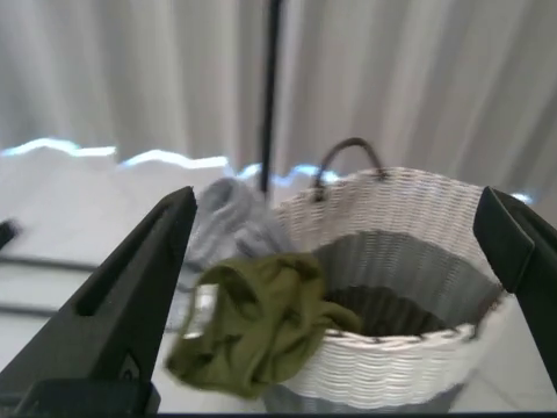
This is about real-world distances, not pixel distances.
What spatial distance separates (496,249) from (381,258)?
61.8 cm

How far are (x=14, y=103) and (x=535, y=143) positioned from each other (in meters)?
1.848

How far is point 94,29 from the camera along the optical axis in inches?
46.15

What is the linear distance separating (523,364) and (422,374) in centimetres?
66.7

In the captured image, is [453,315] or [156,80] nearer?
[453,315]

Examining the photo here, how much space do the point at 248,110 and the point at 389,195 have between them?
0.738 meters

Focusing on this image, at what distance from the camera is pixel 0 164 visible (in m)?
1.341

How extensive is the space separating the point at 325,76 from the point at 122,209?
76.8 cm

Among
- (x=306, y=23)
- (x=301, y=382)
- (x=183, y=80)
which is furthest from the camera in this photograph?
(x=183, y=80)

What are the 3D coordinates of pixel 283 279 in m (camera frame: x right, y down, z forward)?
(0.006, 0.067, 0.363)

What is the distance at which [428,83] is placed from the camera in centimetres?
114.5

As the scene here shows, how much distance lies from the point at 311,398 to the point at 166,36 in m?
1.113

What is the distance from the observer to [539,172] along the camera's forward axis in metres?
1.353

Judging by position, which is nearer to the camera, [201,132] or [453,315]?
[453,315]

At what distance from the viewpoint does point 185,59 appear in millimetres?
1213

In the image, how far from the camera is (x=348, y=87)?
121.2 centimetres

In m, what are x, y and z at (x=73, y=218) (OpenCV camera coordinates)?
(-0.606, 0.029, 1.164)

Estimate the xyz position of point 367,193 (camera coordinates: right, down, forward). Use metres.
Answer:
(0.156, -0.027, 0.649)

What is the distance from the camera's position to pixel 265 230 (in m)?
0.471

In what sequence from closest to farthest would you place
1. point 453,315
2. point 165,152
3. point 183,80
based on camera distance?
point 453,315 < point 183,80 < point 165,152

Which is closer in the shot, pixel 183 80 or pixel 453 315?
pixel 453 315

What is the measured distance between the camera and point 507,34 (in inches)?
41.32

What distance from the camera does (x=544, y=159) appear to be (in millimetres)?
1317
